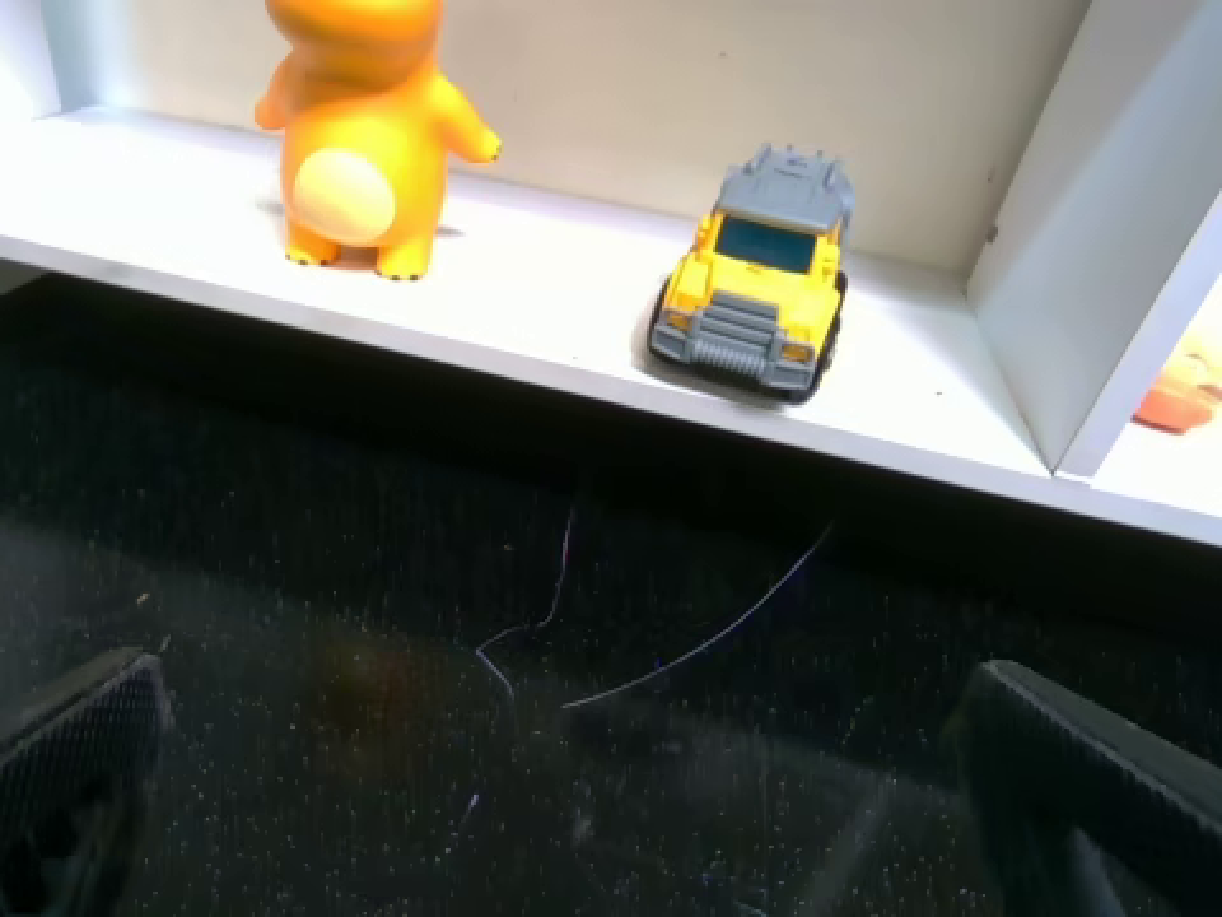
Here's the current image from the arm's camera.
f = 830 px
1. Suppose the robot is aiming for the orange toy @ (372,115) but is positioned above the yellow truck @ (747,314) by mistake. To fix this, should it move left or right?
Left
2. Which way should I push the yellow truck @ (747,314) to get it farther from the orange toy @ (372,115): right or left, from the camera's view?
Right
